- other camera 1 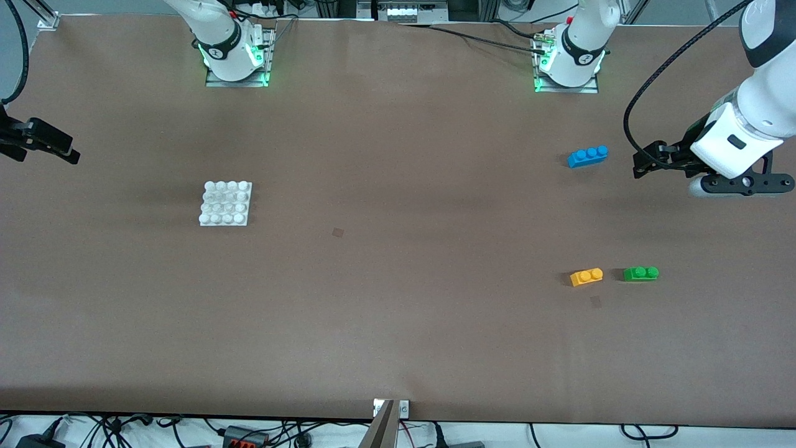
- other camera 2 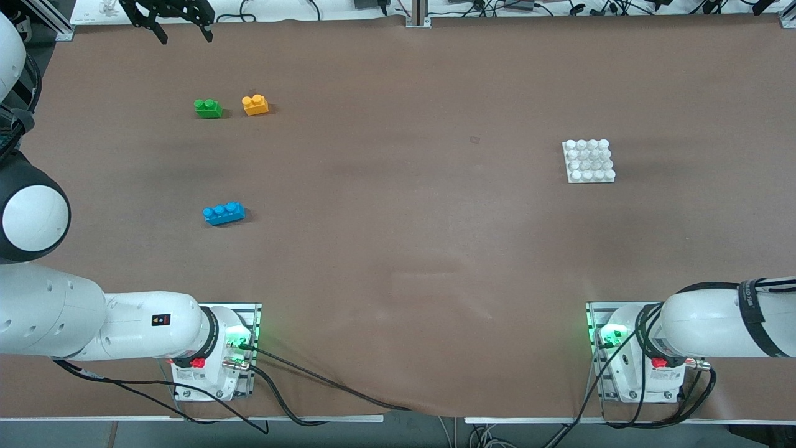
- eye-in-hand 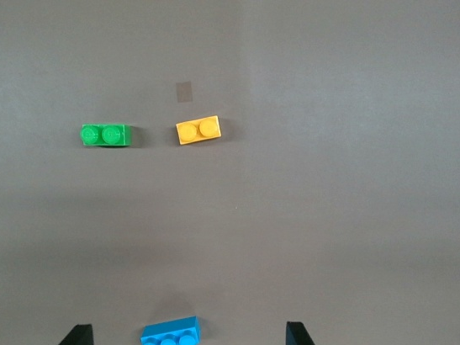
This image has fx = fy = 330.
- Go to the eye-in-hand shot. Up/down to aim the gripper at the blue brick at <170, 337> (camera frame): down
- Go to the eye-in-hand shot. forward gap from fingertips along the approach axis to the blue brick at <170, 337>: 356 millimeters
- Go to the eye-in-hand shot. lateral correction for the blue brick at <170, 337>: left by 59 millimeters
